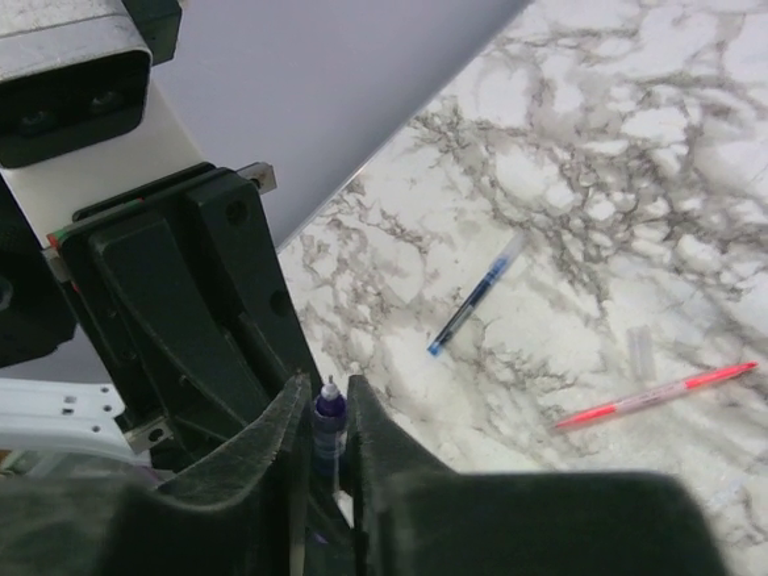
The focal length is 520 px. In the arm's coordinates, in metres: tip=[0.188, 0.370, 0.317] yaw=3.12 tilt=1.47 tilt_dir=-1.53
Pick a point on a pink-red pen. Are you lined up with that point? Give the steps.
Pink-red pen: at (664, 393)
Going straight down, the gripper lands at: (563, 546)
Error right in the image ≈ 0.093 m
Error up in the image ≈ 0.091 m
Image right, in the arm's axes = (cos(yaw), sin(yaw)) = (cos(3.12), sin(3.12)) = (-1.000, 0.022)
Image up, in the arm's axes = (-sin(yaw), cos(yaw)) = (-0.022, -1.000)
Move = error right * image right + error up * image up = 0.093 * (-1.000, 0.022) + 0.091 * (-0.022, -1.000) = (-0.095, -0.089) m
New position = tip + move = (0.188, 0.370) + (-0.095, -0.089) = (0.093, 0.281) m
Length of the move = sqrt((-0.095)^2 + (-0.089)^2) = 0.130 m
Lined up (within 0.02 m)? 0.130 >= 0.02, so no
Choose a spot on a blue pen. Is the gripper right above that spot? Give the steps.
Blue pen: at (503, 262)
Going straight down, the gripper lands at: (563, 546)
Error right in the image ≈ 0.003 m
Error up in the image ≈ 0.249 m
Image right, in the arm's axes = (cos(yaw), sin(yaw)) = (cos(3.12), sin(3.12)) = (-1.000, 0.022)
Image up, in the arm's axes = (-sin(yaw), cos(yaw)) = (-0.022, -1.000)
Move = error right * image right + error up * image up = 0.003 * (-1.000, 0.022) + 0.249 * (-0.022, -1.000) = (-0.008, -0.249) m
New position = tip + move = (0.188, 0.370) + (-0.008, -0.249) = (0.180, 0.121) m
Length of the move = sqrt((-0.008)^2 + (-0.249)^2) = 0.249 m
Lined up (within 0.02 m)? 0.249 >= 0.02, so no
